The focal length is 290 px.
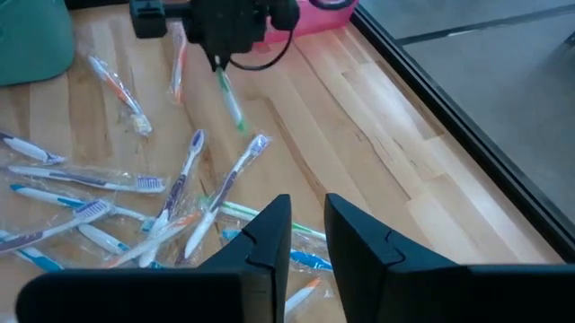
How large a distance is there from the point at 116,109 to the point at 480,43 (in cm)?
251.0

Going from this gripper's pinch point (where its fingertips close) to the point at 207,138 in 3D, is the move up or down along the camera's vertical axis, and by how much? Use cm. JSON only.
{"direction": "up", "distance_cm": 4.5}

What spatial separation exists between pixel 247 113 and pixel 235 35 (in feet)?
0.450

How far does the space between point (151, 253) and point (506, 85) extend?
2.319 meters

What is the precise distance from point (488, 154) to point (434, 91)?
0.124 m

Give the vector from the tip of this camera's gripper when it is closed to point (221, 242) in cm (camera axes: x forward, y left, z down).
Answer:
(19.9, 7.8, 7.0)

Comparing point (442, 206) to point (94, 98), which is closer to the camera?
point (442, 206)

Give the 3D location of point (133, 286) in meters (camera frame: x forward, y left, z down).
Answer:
(0.034, 0.018, 0.015)

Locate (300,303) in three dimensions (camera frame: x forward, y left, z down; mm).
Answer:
(282, -14, 140)

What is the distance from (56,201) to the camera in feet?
1.007

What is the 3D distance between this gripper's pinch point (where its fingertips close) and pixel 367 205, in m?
0.261

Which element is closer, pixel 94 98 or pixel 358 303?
pixel 358 303

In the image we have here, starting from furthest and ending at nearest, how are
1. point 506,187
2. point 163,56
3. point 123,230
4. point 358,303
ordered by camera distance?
point 163,56 → point 506,187 → point 123,230 → point 358,303

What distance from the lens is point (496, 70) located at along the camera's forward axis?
196.6 cm

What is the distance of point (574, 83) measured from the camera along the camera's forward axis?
1.961 meters

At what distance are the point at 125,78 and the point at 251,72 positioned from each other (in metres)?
0.183

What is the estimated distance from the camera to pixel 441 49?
6.625ft

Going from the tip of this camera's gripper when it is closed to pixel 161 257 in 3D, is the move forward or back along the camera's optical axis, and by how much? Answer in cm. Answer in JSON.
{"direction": "forward", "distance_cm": 18.0}

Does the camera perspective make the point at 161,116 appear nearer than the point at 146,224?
No

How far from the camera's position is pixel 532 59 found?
2.068 m

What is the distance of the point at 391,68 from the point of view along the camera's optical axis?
19.69 inches

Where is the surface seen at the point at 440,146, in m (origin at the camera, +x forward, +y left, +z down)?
(0.416, -0.221, -0.018)

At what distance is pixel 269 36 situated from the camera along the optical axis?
1.604 ft

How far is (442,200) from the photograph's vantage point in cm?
36.8

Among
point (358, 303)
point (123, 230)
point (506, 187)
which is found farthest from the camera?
point (506, 187)

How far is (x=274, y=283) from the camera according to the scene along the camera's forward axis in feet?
0.200
